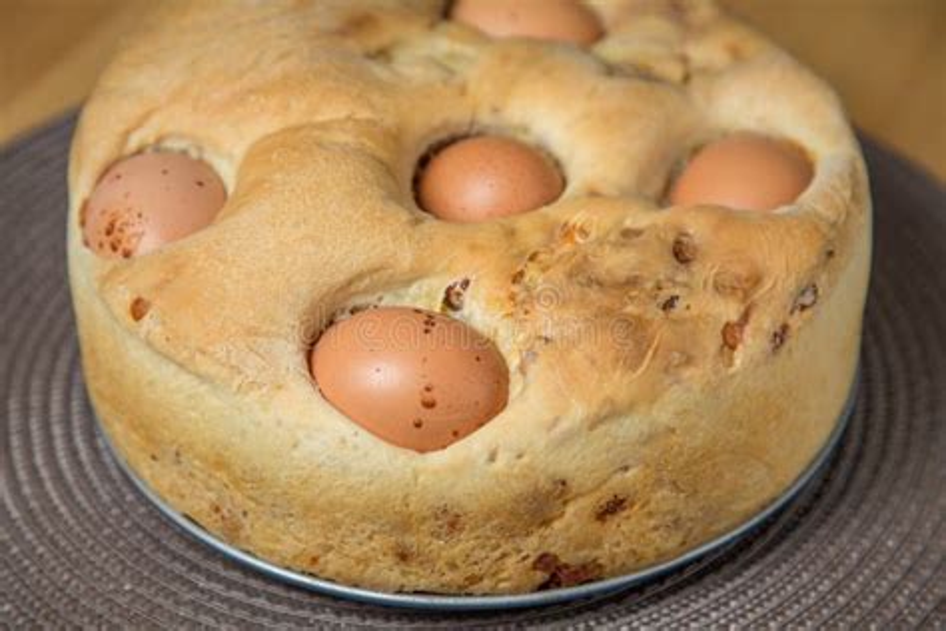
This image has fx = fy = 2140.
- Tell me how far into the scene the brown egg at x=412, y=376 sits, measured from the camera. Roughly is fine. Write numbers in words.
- twenty-two inches
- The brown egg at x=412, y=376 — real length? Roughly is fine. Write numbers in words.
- two inches
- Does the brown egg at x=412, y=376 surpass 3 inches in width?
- no
